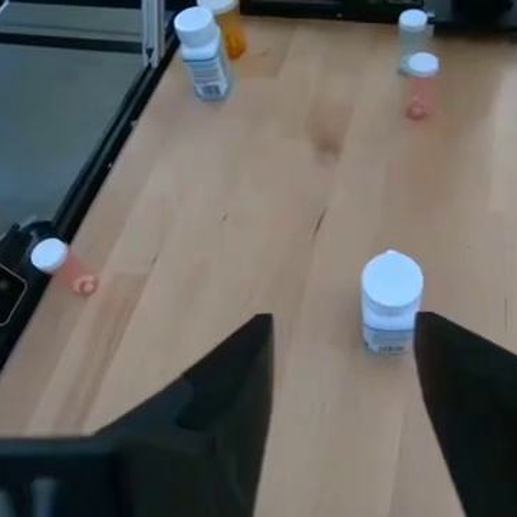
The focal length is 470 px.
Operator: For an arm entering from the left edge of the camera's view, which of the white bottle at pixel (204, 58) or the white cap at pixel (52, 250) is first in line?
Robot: The white cap
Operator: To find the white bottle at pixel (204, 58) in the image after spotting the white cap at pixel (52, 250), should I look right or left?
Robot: Right
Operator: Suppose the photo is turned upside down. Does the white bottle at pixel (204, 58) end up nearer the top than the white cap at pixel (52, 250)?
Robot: No
